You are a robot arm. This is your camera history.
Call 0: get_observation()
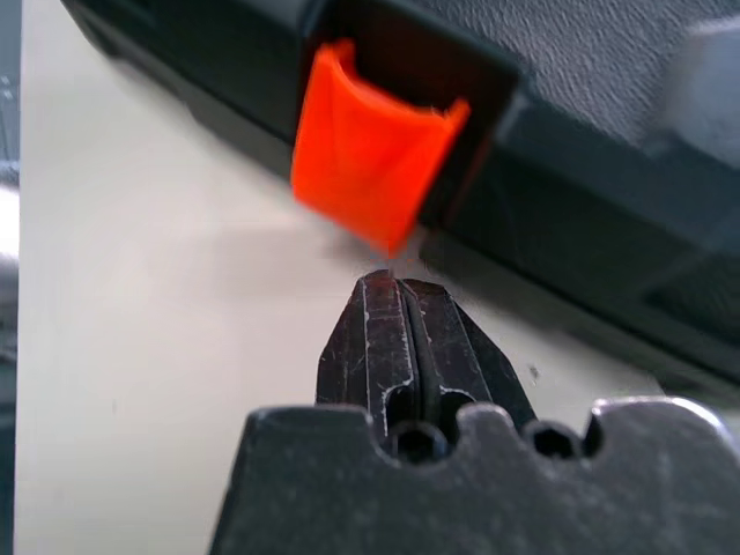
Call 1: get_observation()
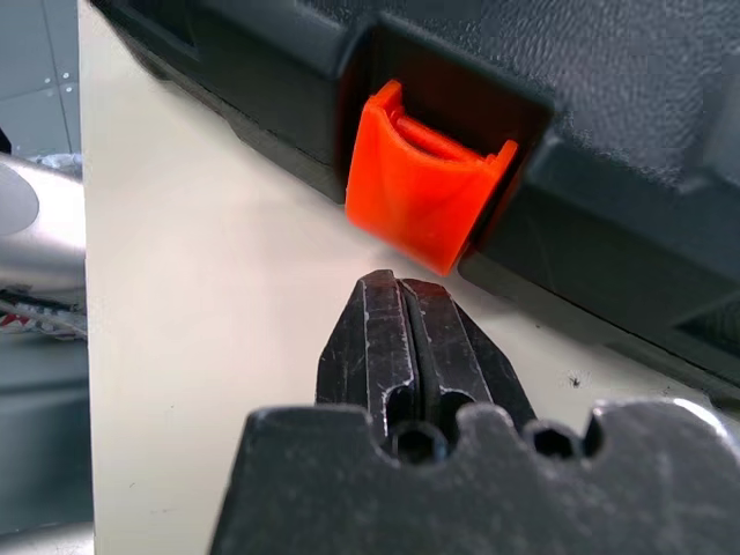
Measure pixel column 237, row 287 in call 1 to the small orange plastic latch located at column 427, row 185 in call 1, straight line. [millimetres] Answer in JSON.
{"result_mm": 69}
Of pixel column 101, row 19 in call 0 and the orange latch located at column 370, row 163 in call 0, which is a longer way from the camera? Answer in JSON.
{"result": "pixel column 101, row 19 in call 0"}
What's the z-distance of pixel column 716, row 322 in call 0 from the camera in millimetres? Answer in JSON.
{"result_mm": 82}
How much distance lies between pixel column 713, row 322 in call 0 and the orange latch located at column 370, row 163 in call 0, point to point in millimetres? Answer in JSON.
{"result_mm": 69}
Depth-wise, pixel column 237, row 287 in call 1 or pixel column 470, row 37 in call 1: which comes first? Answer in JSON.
{"result": "pixel column 470, row 37 in call 1"}
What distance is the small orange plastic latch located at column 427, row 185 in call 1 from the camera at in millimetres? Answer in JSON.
{"result_mm": 84}
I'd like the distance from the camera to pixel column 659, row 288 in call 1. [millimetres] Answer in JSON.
{"result_mm": 76}
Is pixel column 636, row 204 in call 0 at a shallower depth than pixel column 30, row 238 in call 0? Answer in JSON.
{"result": true}
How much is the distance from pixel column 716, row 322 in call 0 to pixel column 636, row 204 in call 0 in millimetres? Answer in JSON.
{"result_mm": 31}
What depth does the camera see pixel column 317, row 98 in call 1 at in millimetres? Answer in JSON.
{"result_mm": 87}
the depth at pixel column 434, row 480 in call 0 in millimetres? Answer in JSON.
{"result_mm": 43}
